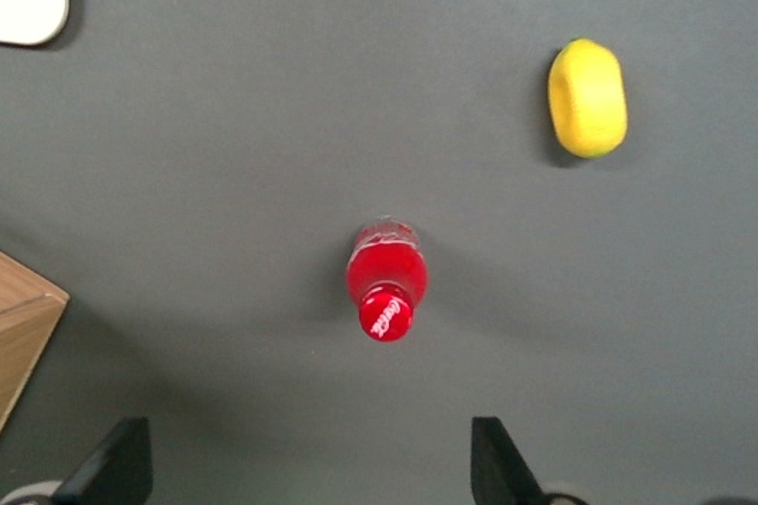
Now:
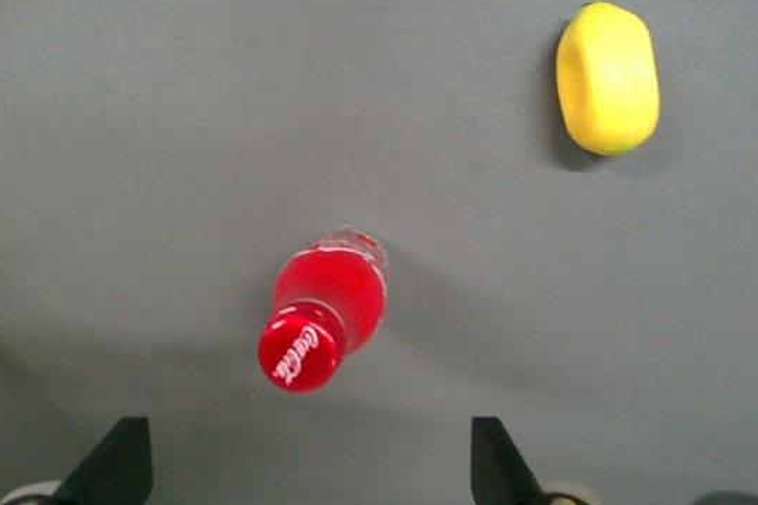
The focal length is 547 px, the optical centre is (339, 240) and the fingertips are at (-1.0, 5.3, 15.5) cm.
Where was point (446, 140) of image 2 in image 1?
[462, 146]
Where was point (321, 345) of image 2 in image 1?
[401, 311]
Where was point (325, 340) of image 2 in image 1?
[404, 307]
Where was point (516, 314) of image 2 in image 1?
[522, 281]
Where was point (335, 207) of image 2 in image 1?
[376, 201]
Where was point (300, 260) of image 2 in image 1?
[368, 251]
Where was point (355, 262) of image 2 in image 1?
[407, 250]
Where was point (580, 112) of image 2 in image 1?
[567, 125]
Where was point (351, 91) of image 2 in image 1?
[386, 108]
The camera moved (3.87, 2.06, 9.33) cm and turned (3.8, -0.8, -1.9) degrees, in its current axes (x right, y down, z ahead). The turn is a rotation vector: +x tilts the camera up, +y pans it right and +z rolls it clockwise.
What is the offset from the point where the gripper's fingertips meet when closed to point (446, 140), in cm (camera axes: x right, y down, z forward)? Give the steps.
Same point in image 1: (462, 146)
Lens distortion: small
With the camera's turn undone = (462, 146) rotated by (-3.8, 0.8, 1.9) degrees = (471, 187)
Disparity in y = 187 - 140 = 47 px
Pixels from centre = 187 - 240 = -53 px
Depth = (focal length * move down - pixels from centre * move ahead) / disparity = (547 * 2.06 - (-53) * 9.33) / 47 = (1126.82 - (-494.49)) / 47 = 1621.31 / 47 = 34.5 cm
Right of the camera = (x - centre x) * depth / focal length = (446 - 339) * 34.5 / 547 = 6.7 cm
Down from the camera = (y - centre y) * depth / focal length = (140 - 240) * 34.5 / 547 = -6.3 cm
Offset = (right, down, depth) - fingertips = (6.7, -6.3, 34.5) - (-1.0, 5.3, 15.5) = (7.7, -11.6, 19.0) cm
Between the fingers? no
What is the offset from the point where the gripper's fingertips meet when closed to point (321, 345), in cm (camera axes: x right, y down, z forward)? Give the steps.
Same point in image 1: (401, 311)
Lens distortion: small
With the camera's turn undone = (401, 311) rotated by (-3.8, 0.8, 1.9) degrees = (406, 351)
Disparity in x = 406 - 321 = 85 px
Pixels from centre = 406 - 339 = 67 px
Depth = (focal length * move right - pixels from centre * move ahead) / disparity = (547 * 3.87 - 67 * 9.33) / 85 = (2116.89 - 625.11) / 85 = 1491.78 / 85 = 17.6 cm
Right of the camera = (x - centre x) * depth / focal length = (321 - 339) * 17.6 / 547 = -0.6 cm
Down from the camera = (y - centre y) * depth / focal length = (345 - 240) * 17.6 / 547 = 3.4 cm
Offset = (right, down, depth) - fingertips = (-0.6, 3.4, 17.6) - (-1.0, 5.3, 15.5) = (0.4, -1.9, 2.1) cm
Between the fingers? no
